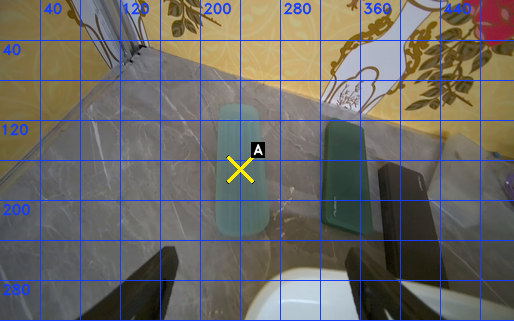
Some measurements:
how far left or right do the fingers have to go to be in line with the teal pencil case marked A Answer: Measured left/right from the fingertips, the teal pencil case marked A sits 3.0 centimetres to the left.
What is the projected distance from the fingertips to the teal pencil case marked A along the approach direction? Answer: Along the gripper's pointing direction, the teal pencil case marked A lies ahead of the fingertips by 19.3 centimetres.
